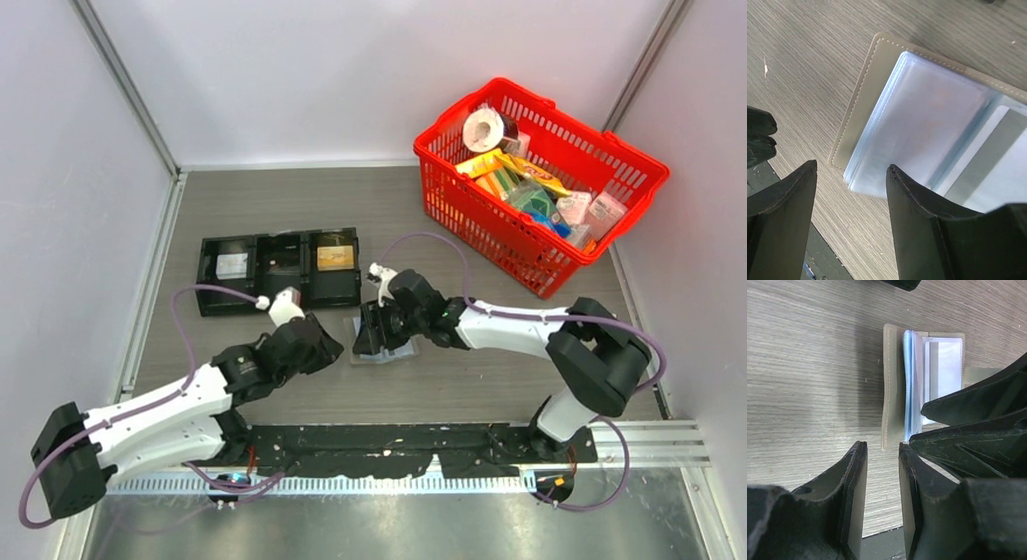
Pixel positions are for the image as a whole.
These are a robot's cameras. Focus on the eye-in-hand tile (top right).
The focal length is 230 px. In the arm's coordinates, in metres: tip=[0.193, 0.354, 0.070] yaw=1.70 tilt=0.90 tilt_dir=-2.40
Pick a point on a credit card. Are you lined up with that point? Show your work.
Credit card: at (1017, 169)
Where the gripper would land, going straight down: (856, 165)
Offset right in the picture: about 0.089 m
Offset up in the picture: about 0.005 m
Picture right, in the arm's axes = (cos(yaw), sin(yaw)) = (cos(1.70), sin(1.70)) = (-0.129, 0.992)
Picture up, in the arm's axes = (-sin(yaw), cos(yaw)) = (-0.992, -0.129)
Move = offset right * picture right + offset up * picture up = 0.089 * (-0.129, 0.992) + 0.005 * (-0.992, -0.129) = (-0.016, 0.088) m
Goal = tip + move = (0.193, 0.354) + (-0.016, 0.088) = (0.177, 0.442) m
Distance to move = sqrt((-0.016)^2 + 0.088^2) = 0.089 m
Lined up (within 0.02 m)? 0.089 >= 0.02, so no
